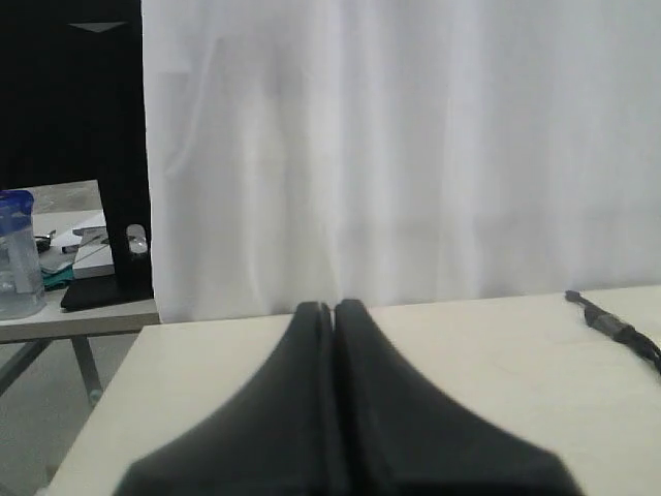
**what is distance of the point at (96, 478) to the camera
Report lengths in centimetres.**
42.9 cm.

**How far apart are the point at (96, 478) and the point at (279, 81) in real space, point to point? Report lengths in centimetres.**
45.3 cm.

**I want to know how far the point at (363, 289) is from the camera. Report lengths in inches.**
28.1 in.

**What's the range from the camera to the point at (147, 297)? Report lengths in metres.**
0.817 m.

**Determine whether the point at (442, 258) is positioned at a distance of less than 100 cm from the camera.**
Yes.

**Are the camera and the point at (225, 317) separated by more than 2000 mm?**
No.

